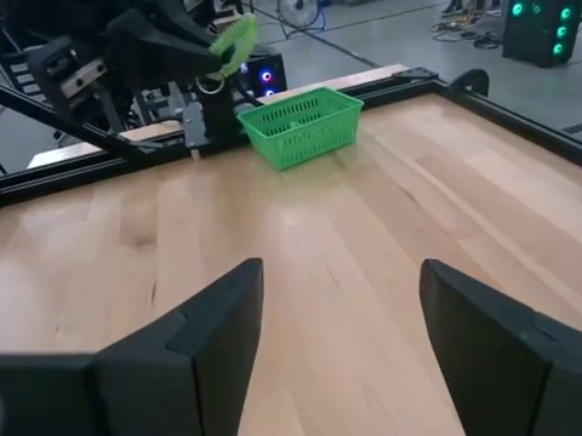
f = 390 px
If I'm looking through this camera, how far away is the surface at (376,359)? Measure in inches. About 11.3 in.
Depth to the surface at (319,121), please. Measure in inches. 20.5 in from the camera.
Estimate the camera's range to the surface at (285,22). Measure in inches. Looks like 191.7 in.
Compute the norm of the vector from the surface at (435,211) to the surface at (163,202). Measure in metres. Just about 0.341 m.
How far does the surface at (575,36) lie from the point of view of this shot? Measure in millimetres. Its depth is about 2905 mm.
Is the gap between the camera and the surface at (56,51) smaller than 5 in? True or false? False
